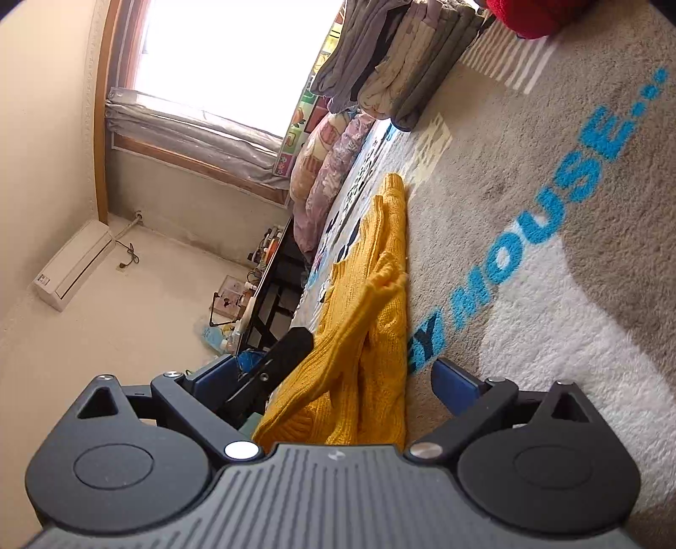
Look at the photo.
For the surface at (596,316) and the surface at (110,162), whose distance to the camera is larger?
surface at (110,162)
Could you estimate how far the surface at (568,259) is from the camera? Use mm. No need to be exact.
108
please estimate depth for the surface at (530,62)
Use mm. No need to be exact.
163
